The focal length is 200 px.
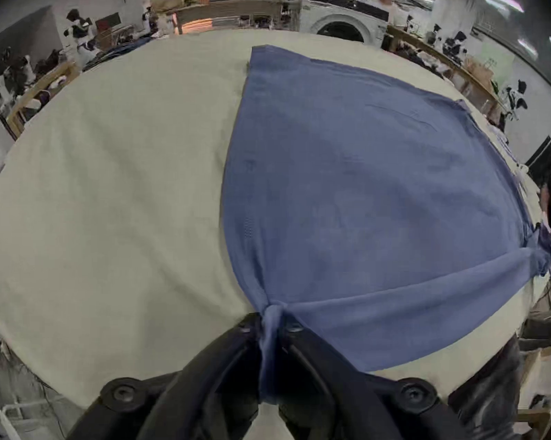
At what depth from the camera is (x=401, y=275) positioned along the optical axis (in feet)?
0.490

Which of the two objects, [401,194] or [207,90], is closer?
[401,194]

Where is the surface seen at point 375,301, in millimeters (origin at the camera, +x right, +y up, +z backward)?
(83, -66, -139)

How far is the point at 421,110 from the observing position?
26.0cm

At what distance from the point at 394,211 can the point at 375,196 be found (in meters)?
0.024

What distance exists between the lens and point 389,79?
291 mm

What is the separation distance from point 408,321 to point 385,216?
0.100m

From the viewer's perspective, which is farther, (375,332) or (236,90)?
(236,90)

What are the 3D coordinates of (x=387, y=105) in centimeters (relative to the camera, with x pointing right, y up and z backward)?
(17.6, 17.9, -24.3)

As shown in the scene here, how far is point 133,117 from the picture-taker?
0.592 feet

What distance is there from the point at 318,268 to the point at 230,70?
30.8cm

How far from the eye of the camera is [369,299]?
139 millimetres

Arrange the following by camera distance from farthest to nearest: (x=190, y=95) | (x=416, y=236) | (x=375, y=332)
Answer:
(x=190, y=95)
(x=416, y=236)
(x=375, y=332)

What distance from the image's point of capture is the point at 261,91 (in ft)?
0.719

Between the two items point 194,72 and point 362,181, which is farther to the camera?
point 194,72

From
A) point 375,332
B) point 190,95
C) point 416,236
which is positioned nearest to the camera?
point 375,332

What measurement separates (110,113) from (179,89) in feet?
0.350

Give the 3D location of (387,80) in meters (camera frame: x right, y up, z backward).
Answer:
(0.227, 0.281, -0.290)

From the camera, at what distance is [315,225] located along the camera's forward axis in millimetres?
153

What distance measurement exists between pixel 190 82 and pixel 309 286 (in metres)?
0.300

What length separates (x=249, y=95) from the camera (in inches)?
8.35

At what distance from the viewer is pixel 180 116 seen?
18.3 centimetres

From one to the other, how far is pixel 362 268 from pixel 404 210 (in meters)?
0.077
